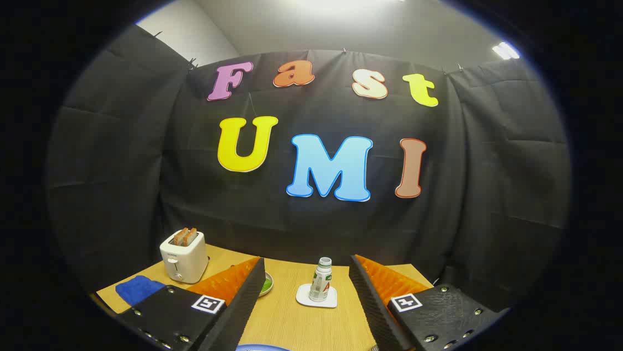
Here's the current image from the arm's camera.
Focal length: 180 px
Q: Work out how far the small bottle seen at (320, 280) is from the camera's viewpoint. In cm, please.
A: 45.0
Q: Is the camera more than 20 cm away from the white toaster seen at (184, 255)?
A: Yes
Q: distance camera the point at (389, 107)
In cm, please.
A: 75.5
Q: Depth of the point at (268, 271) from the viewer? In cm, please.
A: 64.4
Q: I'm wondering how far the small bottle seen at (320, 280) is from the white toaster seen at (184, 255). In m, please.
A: 0.437
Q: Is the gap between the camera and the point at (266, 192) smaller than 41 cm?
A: No
